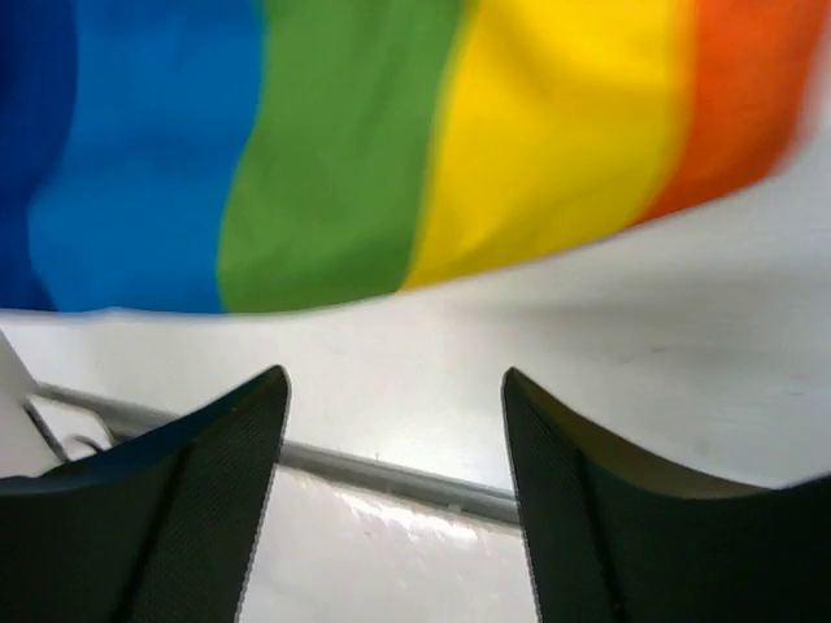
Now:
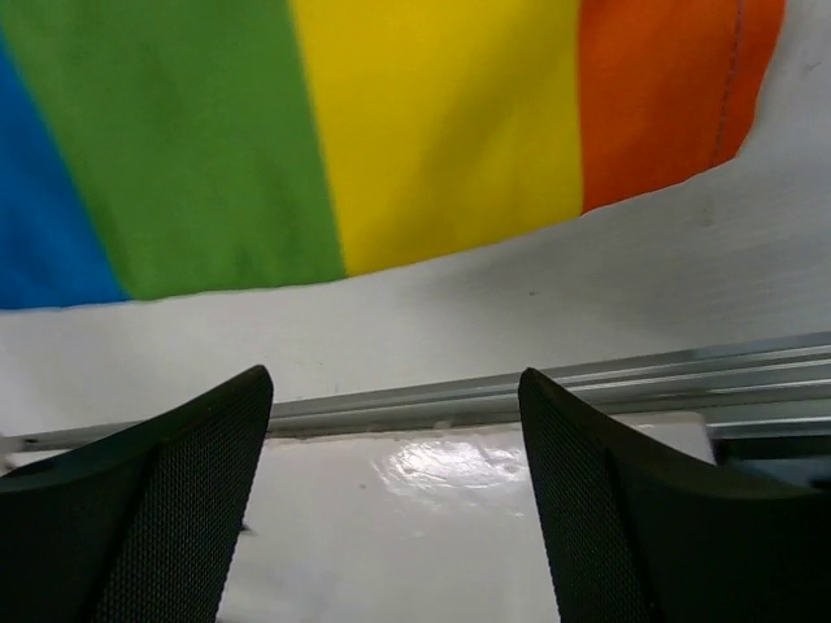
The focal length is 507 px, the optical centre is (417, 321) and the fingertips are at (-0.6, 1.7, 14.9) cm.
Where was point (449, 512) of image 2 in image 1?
[437, 575]
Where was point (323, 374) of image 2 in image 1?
[371, 441]
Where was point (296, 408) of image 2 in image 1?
[334, 454]
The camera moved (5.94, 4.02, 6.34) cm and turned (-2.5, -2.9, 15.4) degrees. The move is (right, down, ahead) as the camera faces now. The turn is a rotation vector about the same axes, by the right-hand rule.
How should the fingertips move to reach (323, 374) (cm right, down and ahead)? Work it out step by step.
Same point in image 1: (371, 441)
Lens distortion: small
Corrected for the turn = (371, 441) rotated by (2.5, 2.9, -15.4) degrees = (427, 422)
Parallax in x = 427 − 323 = 104 px
Pixels from centre = 427 − 417 = 10 px
Depth = (focal length × move right − pixels from centre × move ahead) / parallax = (507 × 5.94 − 10 × 6.34) / 104 = (3011.58 − 63.4) / 104 = 2948.18 / 104 = 28.3 cm
Right of the camera = (x − centre x) × depth / focal length = (323 − 417) × 28.3 / 507 = -5.2 cm
Down from the camera = (y − centre y) × depth / focal length = (374 − 321) × 28.3 / 507 = 3.0 cm
Offset = (right, down, depth) − fingertips = (-5.2, 3.0, 28.3) − (-0.6, 1.7, 14.9) = (-4.6, 1.3, 13.4) cm
Between the fingers? no
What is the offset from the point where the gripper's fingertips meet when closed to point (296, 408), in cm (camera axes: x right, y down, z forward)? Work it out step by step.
Same point in image 1: (334, 454)
Lens distortion: small
Corrected for the turn = (334, 454) rotated by (2.5, 2.9, -15.4) degrees = (395, 444)
Parallax in x = 395 − 296 = 99 px
Pixels from centre = 395 − 417 = -22 px
Depth = (focal length × move right − pixels from centre × move ahead) / parallax = (507 × 5.94 − (-22) × 6.34) / 99 = (3011.58 − (-139.48)) / 99 = 3151.06 / 99 = 31.8 cm
Right of the camera = (x − centre x) × depth / focal length = (296 − 417) × 31.8 / 507 = -7.6 cm
Down from the camera = (y − centre y) × depth / focal length = (408 − 321) × 31.8 / 507 = 5.5 cm
Offset = (right, down, depth) − fingertips = (-7.6, 5.5, 31.8) − (-0.6, 1.7, 14.9) = (-7.0, 3.8, 16.9) cm
Between the fingers? no
